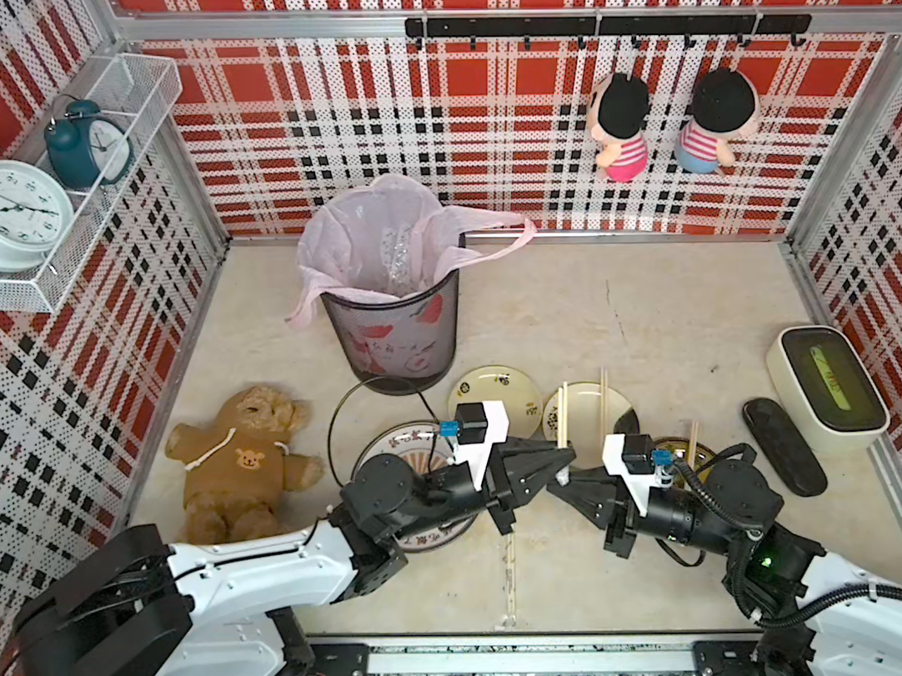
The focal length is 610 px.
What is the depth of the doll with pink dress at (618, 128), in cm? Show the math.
Actual size ≈ 17.6 cm
Endpoints: (618, 73), (618, 183)
Size in pixels = 183 - 73 = 110 px
Distance = focal length · actual size / size in pixels = 610 · 17.6 / 110 = 97.6 cm
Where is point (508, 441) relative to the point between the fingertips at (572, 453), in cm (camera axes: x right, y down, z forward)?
-6.9, -1.3, -0.4
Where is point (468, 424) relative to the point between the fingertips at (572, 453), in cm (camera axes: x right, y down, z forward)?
-10.8, -4.7, -8.2
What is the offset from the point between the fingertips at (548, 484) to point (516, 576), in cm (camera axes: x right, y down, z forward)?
-3.1, 16.3, 12.6
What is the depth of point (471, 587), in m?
0.82
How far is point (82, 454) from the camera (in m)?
0.86
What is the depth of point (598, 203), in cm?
125.8
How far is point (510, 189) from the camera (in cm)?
122.0
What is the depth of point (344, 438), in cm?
96.7
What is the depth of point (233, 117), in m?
1.06
